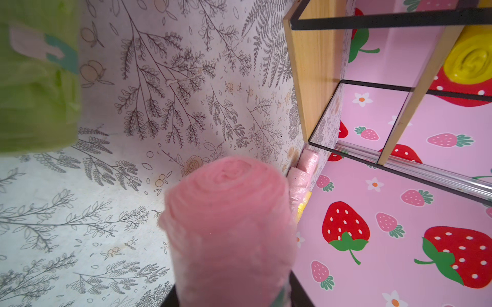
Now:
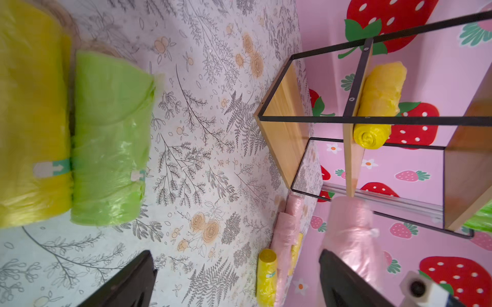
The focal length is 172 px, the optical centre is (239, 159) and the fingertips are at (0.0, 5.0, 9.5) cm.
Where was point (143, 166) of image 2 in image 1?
[61, 33]
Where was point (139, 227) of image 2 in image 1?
[97, 167]
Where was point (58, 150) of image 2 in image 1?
out of view
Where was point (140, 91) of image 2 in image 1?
out of view
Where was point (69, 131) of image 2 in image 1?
out of view
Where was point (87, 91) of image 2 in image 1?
out of view
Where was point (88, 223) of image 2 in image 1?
out of view
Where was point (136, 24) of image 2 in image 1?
out of view
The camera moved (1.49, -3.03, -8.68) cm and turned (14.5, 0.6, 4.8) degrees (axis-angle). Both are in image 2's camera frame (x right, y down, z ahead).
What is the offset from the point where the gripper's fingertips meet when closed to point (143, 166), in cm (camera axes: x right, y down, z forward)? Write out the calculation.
Match in image 1: (61, 33)
Lens distortion: small
Corrected for the turn = (61, 33) rotated by (-14.5, -0.6, -4.8) degrees = (73, 102)
Shift in x = 73 - 143 = -70 px
Pixels from centre = 73 - 239 = -166 px
Depth = (focal length * move right - pixels from centre * move ahead) / shift = (172 * 1.49 - (-166) * (-8.68)) / (-70) = (256.28 - 1440.88) / (-70) = -1184.6 / (-70) = 16.9 cm
Right of the camera = (x - centre x) * depth / focal length = (143 - 239) * 16.9 / 172 = -9.4 cm
Down from the camera = (y - centre y) * depth / focal length = (166 - 159) * 16.9 / 172 = 0.7 cm
Offset = (right, down, depth) - fingertips = (-9.4, 0.7, 16.9) - (0.0, 5.0, 9.5) = (-9.4, -4.3, 7.4) cm
Between the fingers? no
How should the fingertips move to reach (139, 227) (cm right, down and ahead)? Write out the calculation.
Match in image 1: (97, 167)
Lens distortion: small
Corrected for the turn = (97, 167) rotated by (-14.5, -0.6, -4.8) degrees = (89, 225)
Shift in x = 89 - 139 = -50 px
Pixels from centre = 89 - 239 = -150 px
Depth = (focal length * move right - pixels from centre * move ahead) / shift = (172 * 1.49 - (-150) * (-8.68)) / (-50) = (256.28 - 1302) / (-50) = -1045.72 / (-50) = 20.9 cm
Right of the camera ~ -12.2 cm
Down from the camera ~ 7.6 cm
Offset = (right, down, depth) - fingertips = (-12.2, 7.6, 20.9) - (0.0, 5.0, 9.5) = (-12.2, 2.6, 11.4) cm
Between the fingers? no
